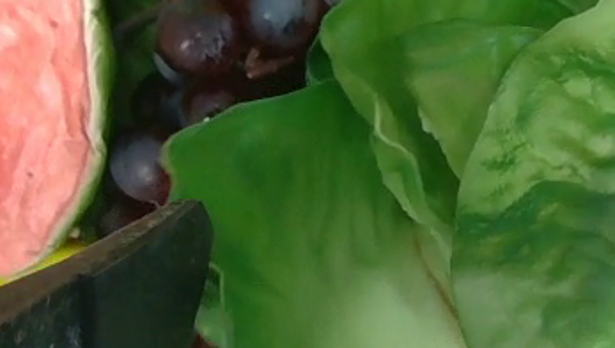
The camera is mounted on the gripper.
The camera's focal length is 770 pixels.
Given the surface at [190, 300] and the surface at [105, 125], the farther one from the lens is the surface at [105, 125].
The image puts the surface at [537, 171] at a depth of 15.1 centimetres.
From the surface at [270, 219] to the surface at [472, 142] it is 4.7 centimetres.
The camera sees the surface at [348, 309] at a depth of 17.9 centimetres.
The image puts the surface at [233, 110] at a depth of 17.4 centimetres.
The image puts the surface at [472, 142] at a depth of 16.0 centimetres.
